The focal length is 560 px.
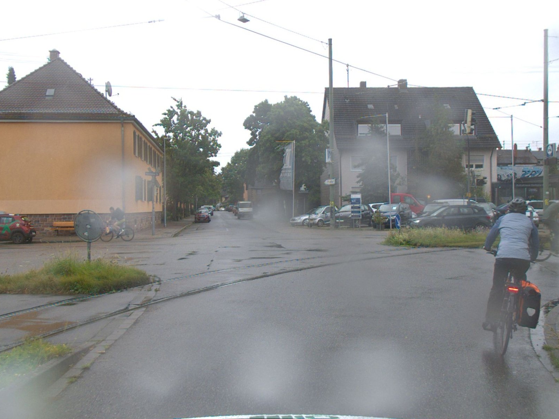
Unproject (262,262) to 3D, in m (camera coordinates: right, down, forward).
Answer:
(-0.47, 1.41, 15.61)

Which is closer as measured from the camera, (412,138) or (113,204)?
(113,204)

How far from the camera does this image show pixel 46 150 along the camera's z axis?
3341 cm

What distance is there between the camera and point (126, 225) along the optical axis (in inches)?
1133

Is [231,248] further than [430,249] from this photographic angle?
Yes

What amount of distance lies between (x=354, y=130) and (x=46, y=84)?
30.7m

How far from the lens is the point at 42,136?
33360 millimetres

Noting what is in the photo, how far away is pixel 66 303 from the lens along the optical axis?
930 cm

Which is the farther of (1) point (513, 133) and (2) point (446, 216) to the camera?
(1) point (513, 133)

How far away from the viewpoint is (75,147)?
33.6 m

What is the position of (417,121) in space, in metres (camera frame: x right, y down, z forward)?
(13.07, -7.94, 53.68)

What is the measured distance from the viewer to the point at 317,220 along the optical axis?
42219 millimetres

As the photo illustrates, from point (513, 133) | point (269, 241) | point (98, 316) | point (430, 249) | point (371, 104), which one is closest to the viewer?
point (98, 316)

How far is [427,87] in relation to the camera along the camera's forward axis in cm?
6230

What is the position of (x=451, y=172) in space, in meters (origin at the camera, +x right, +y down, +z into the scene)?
(15.92, -3.28, 52.74)

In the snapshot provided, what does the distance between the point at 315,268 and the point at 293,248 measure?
655 cm

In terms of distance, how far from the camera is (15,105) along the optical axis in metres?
33.9

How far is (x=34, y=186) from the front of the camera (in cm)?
3336

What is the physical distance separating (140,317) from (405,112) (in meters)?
54.4

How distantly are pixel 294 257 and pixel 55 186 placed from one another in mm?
21800

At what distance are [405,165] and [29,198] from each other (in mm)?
35674

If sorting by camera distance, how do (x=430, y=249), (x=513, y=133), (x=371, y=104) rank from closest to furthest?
1. (x=430, y=249)
2. (x=513, y=133)
3. (x=371, y=104)

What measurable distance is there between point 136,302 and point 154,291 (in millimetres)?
1137
